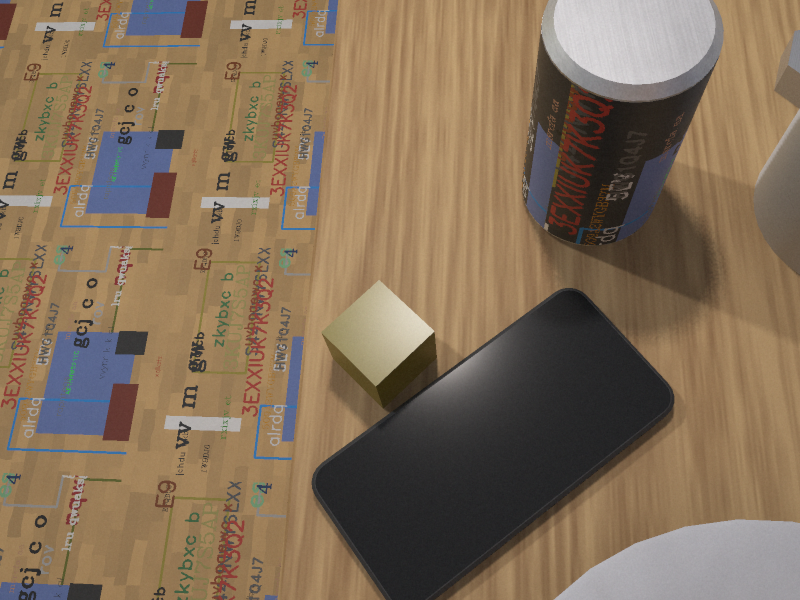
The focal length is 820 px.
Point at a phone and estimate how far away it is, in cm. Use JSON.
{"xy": [490, 446], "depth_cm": 35.7}
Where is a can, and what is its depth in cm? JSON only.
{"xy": [613, 110], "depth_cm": 29.8}
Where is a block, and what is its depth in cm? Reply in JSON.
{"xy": [381, 343], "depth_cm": 35.1}
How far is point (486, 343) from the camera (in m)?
0.377
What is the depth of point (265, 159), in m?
1.191
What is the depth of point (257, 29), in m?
1.287
